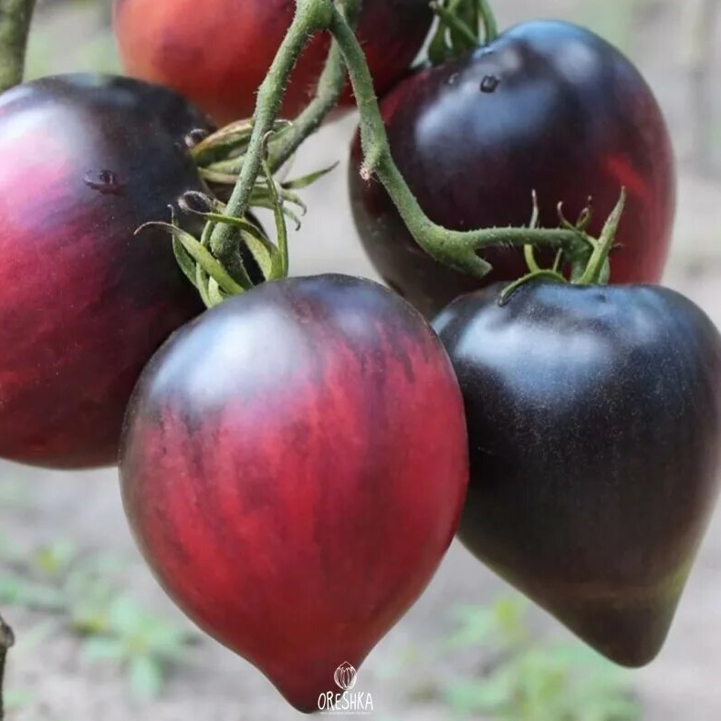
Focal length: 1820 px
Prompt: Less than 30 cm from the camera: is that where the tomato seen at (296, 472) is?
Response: Nope

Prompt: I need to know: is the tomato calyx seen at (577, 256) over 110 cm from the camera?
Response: Nope

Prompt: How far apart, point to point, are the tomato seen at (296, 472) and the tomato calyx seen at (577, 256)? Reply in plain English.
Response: Somewhere around 10.8 cm.

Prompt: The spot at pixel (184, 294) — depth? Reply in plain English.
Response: Looks like 41.6 cm.

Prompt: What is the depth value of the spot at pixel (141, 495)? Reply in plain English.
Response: That's 38.9 cm.

